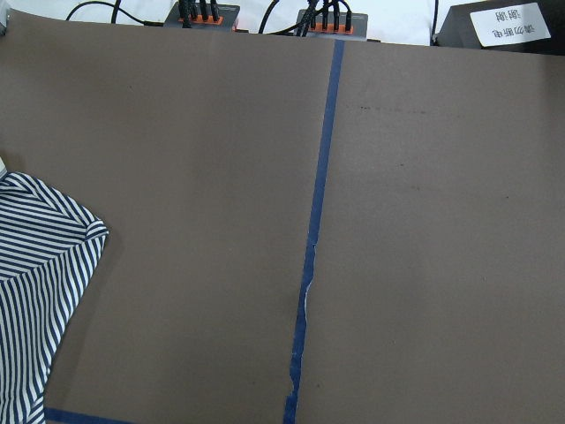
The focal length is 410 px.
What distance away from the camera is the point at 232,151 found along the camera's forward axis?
0.410 meters

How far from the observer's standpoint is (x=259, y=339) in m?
0.359

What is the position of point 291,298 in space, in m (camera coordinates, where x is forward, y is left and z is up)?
(0.367, -0.007, -0.079)

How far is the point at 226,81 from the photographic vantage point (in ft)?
1.419

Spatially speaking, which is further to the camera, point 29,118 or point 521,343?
point 29,118

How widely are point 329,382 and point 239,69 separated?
0.322 metres

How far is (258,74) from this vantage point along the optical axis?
0.432 metres

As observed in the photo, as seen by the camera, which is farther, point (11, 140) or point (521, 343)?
point (11, 140)

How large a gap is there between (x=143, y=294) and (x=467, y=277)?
0.962 feet

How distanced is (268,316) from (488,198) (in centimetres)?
23.1

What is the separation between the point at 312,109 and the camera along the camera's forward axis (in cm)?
41.7

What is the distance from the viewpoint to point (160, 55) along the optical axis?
0.447m

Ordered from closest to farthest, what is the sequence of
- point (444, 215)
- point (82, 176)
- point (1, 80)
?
point (444, 215) → point (82, 176) → point (1, 80)

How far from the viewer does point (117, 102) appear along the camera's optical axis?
0.434 metres

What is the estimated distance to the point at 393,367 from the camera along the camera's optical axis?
0.346 meters

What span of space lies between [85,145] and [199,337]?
23.1 centimetres

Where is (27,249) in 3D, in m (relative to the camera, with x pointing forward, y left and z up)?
(0.394, 0.247, -0.038)

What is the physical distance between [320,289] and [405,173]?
0.451 feet

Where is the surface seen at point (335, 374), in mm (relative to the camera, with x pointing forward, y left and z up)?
(347, -44, -139)

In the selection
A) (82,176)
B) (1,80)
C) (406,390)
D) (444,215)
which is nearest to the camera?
(406,390)

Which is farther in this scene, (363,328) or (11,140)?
(11,140)

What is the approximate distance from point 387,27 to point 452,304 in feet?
1.250

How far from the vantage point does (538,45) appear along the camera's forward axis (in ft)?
1.488
